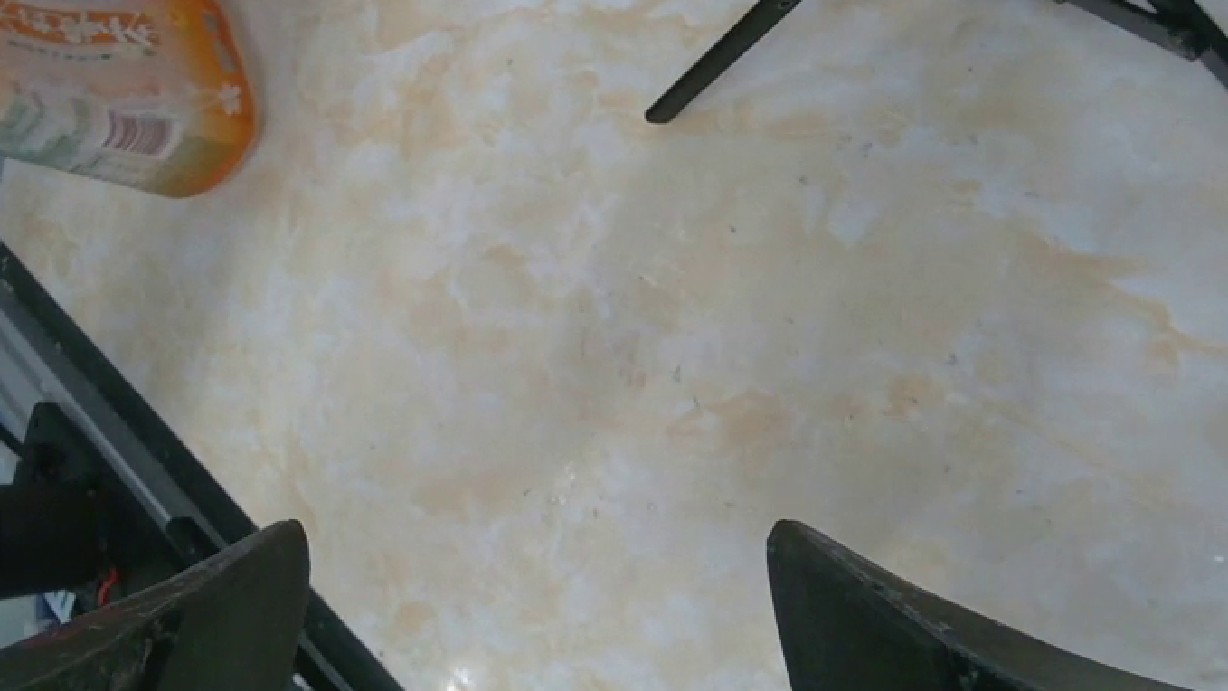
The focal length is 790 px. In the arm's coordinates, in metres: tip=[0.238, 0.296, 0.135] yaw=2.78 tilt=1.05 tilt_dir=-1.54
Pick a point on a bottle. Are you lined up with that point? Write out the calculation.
Bottle: pixel (87, 82)
Going straight down, the gripper lands at: (749, 514)
Error right in the picture: about -0.244 m
Error up in the picture: about 0.171 m
Picture right, in the arm's axes = (cos(yaw), sin(yaw)) = (cos(2.78), sin(2.78)) = (-0.935, 0.354)
Picture up, in the arm's axes = (-sin(yaw), cos(yaw)) = (-0.354, -0.935)
Move = error right * picture right + error up * picture up = -0.244 * (-0.935, 0.354) + 0.171 * (-0.354, -0.935) = (0.168, -0.246) m
New position = tip + move = (0.238, 0.296) + (0.168, -0.246) = (0.406, 0.050) m
Length of the move = sqrt(0.168^2 + (-0.246)^2) = 0.298 m
Lined up (within 0.02 m)? 0.298 >= 0.02, so no
